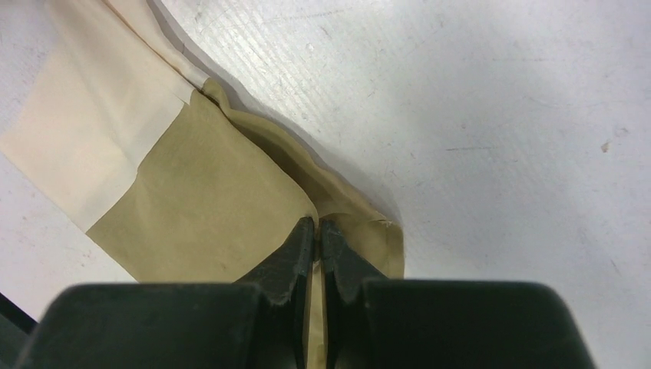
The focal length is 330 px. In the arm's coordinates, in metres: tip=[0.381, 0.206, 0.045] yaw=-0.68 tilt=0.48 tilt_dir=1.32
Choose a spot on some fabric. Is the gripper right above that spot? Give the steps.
Fabric: pixel (188, 184)
Spot straight below the gripper: (326, 201)
Error right in the picture: about -0.077 m
Error up in the picture: about 0.002 m
Picture right, in the arm's axes = (cos(yaw), sin(yaw)) = (cos(-0.68), sin(-0.68)) = (0.778, -0.629)
Picture up, in the arm's axes = (-sin(yaw), cos(yaw)) = (0.629, 0.778)
Move = error right * picture right + error up * picture up = -0.077 * (0.778, -0.629) + 0.002 * (0.629, 0.778) = (-0.059, 0.050) m
Target = tip + move = (0.381, 0.206) + (-0.059, 0.050) = (0.322, 0.256) m
Distance to move = sqrt((-0.059)^2 + 0.050^2) = 0.077 m
Lined up (within 0.02 m)? 0.077 >= 0.02, so no
